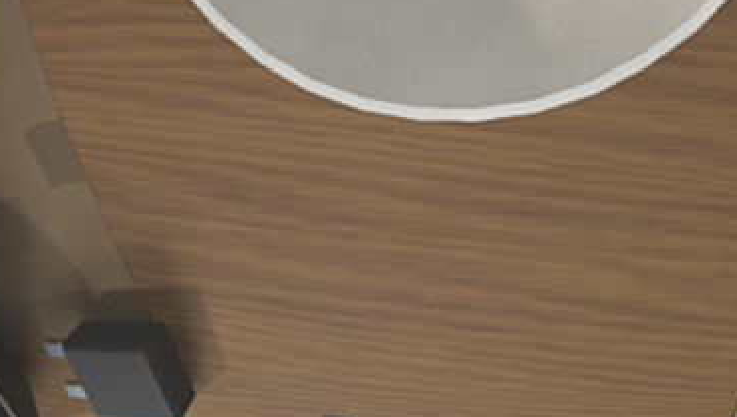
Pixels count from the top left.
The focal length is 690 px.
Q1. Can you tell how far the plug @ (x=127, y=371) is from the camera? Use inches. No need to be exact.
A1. Close to 10in.

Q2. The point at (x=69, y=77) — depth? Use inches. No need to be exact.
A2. Around 9in.

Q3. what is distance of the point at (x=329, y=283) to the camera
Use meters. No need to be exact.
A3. About 0.24m from the camera.

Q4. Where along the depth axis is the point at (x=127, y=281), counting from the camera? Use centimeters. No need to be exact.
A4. I'd estimate 26cm.

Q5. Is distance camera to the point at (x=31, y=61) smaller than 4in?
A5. No.

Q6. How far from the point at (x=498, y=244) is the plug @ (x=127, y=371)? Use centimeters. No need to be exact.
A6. Best guess: 15cm.

